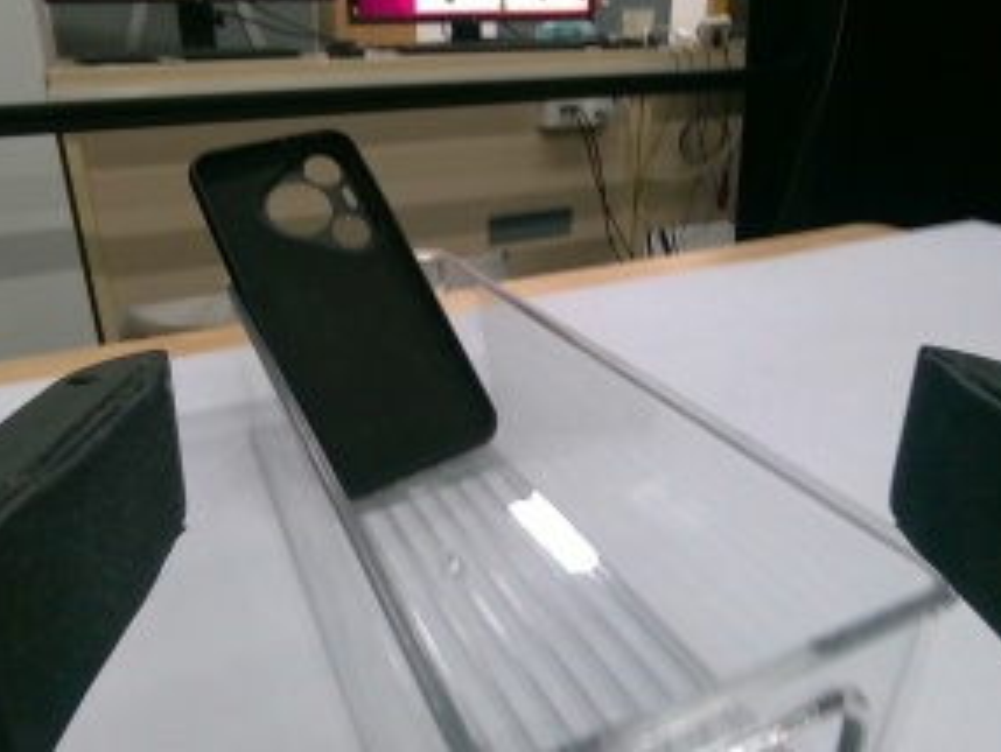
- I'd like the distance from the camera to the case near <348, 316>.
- 31.9 cm or so.
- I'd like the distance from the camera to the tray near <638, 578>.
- 23.5 cm or so.
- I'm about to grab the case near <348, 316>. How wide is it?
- I'd estimate 7.9 cm.
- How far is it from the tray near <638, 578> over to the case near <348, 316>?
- approx 15.6 cm
